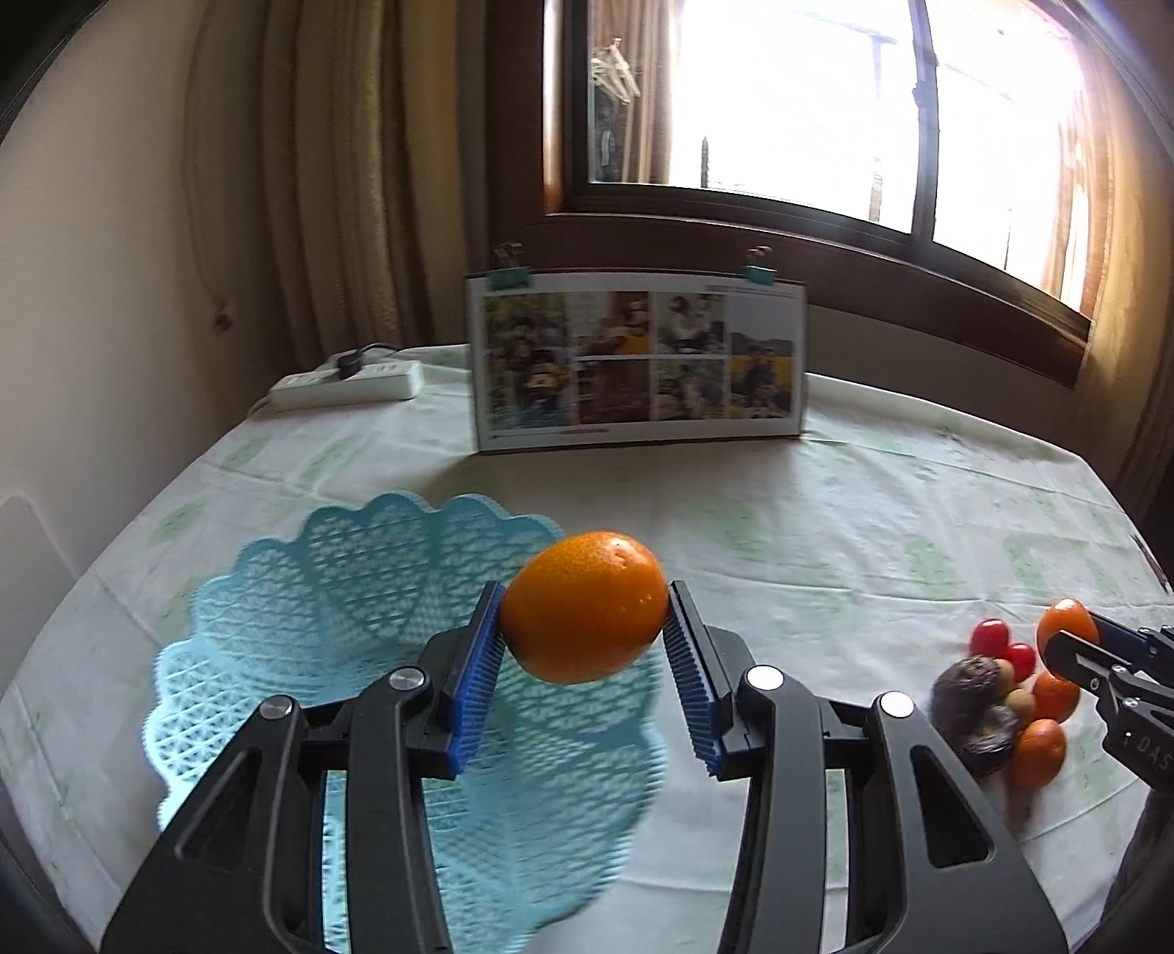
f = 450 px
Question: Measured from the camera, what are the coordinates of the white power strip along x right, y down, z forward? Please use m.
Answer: (-0.206, -0.109, 0.441)

